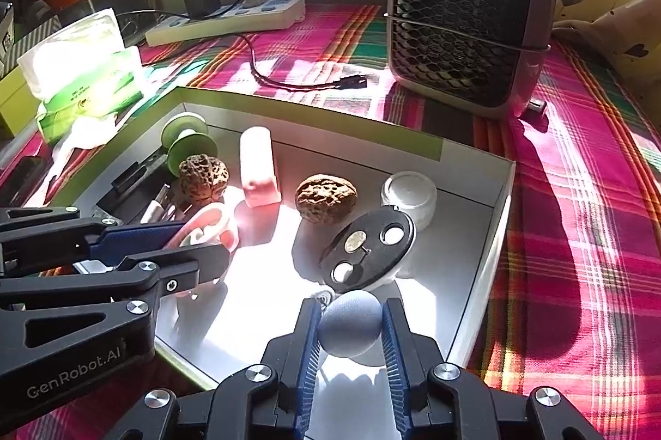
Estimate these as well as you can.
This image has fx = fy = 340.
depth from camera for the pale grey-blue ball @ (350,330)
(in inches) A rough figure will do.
4 inches
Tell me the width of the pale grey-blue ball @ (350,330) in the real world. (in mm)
25 millimetres
